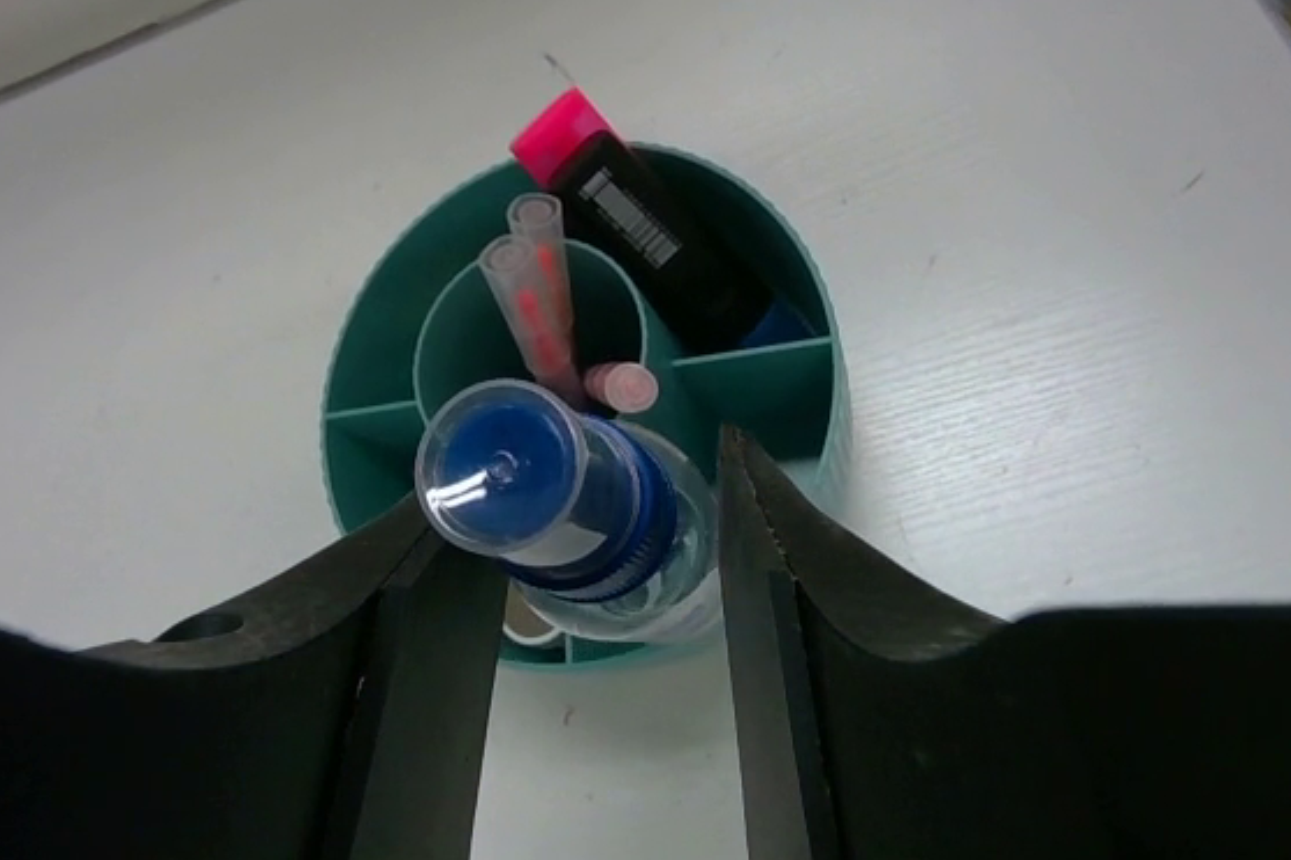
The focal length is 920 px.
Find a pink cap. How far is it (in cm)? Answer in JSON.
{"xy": [559, 130], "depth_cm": 24.8}
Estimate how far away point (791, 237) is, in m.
0.24
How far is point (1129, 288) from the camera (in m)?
0.31
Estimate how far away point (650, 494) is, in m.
0.12
